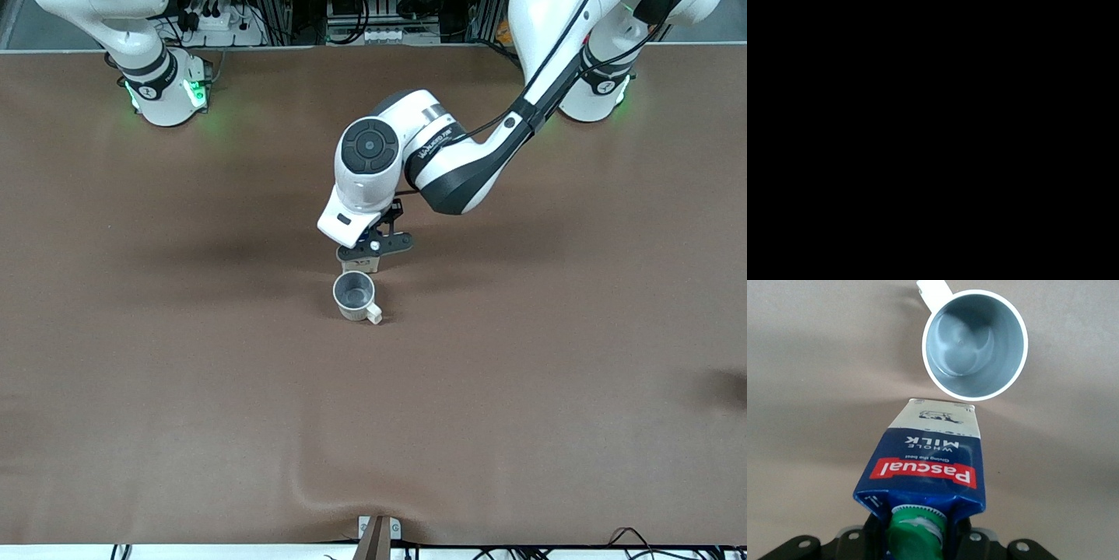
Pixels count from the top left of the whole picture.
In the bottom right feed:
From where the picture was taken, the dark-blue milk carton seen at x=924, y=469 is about 14.2 centimeters away.
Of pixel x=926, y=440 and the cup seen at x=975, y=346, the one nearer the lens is pixel x=926, y=440.
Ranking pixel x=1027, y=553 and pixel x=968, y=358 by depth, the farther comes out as pixel x=968, y=358.
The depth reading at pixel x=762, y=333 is 28.8 centimeters.
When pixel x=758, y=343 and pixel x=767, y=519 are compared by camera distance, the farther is pixel x=767, y=519.
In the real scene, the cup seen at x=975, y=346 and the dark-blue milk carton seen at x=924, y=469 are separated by 19.0 centimeters, point to point.
